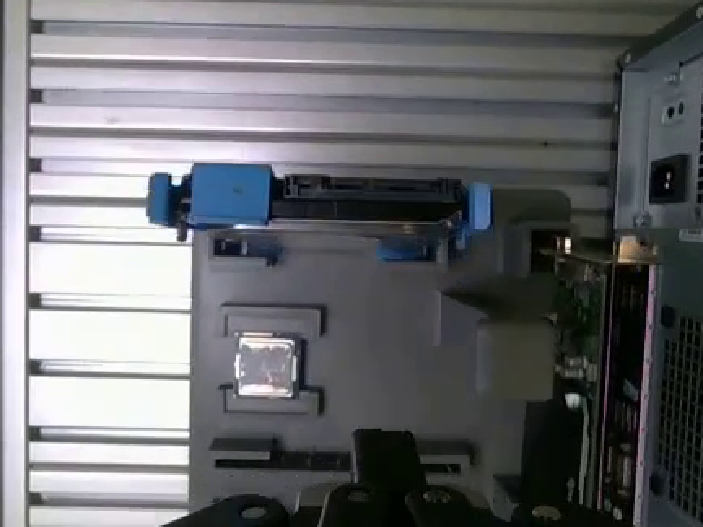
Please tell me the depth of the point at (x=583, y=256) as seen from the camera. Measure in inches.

11.5 inches.

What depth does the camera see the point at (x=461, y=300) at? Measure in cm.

36.8 centimeters.

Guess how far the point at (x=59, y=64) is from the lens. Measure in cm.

36.5 centimeters.

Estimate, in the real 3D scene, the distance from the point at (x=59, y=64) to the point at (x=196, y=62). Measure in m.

0.079 meters.

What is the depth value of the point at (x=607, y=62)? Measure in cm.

37.5 centimeters.

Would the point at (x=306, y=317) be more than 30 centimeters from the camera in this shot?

Yes.

